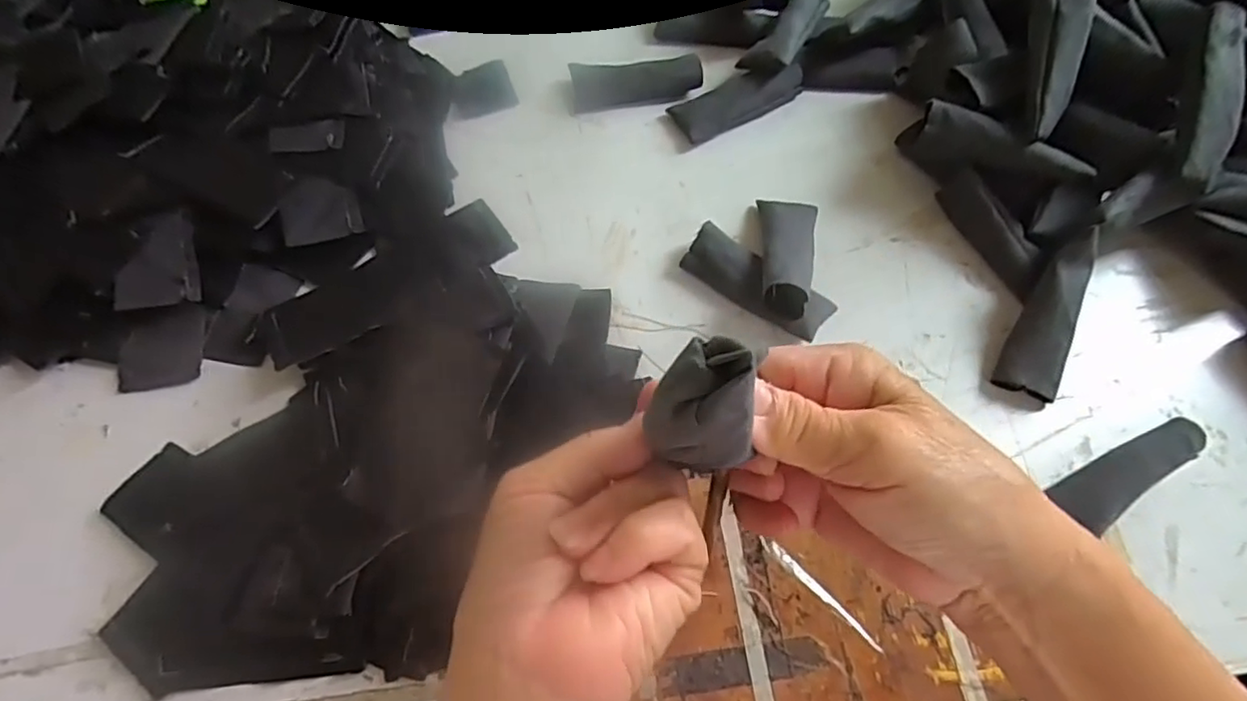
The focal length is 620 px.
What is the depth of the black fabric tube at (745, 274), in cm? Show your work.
Edges: (692, 242), (820, 326)
True span ≈ 10.2 cm
Span in the image = √((820 - 692)² + (326 - 242)²) = 153 px
Distance from the camera = focal length · true span / span in the image = 620 · 10.2 / 153 = 41.3 cm
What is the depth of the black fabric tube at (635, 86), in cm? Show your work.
Edges: (571, 87), (702, 77)
True span ≈ 10.8 cm
Span in the image = √((702 - 571)² + (87 - 77)²) = 131 px
Distance from the camera = focal length · true span / span in the image = 620 · 10.8 / 131 = 51.1 cm
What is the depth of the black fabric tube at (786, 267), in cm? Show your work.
Edges: (787, 202), (780, 316)
True span ≈ 7.7 cm
Span in the image = √((787 - 780)² + (316 - 202)²) = 114 px
Distance from the camera = focal length · true span / span in the image = 620 · 7.7 / 114 = 41.9 cm
